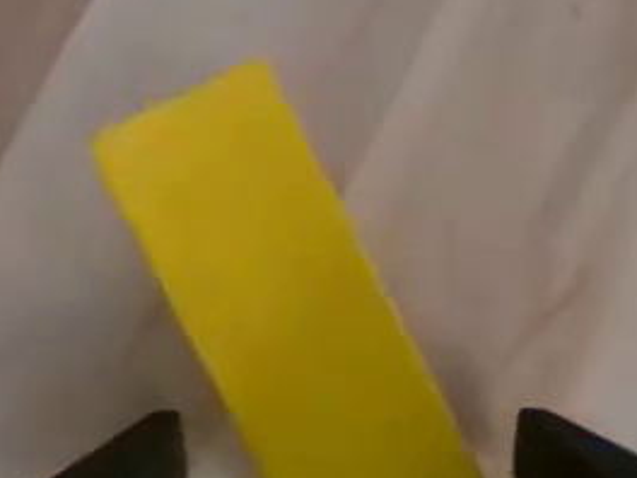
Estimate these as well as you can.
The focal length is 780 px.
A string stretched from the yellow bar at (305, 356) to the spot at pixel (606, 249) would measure 5 centimetres.
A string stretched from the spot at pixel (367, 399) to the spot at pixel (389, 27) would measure 5 centimetres.
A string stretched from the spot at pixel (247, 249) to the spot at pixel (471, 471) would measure 4 centimetres.
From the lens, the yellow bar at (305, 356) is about 9 centimetres away.
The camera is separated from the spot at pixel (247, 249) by 9 centimetres.
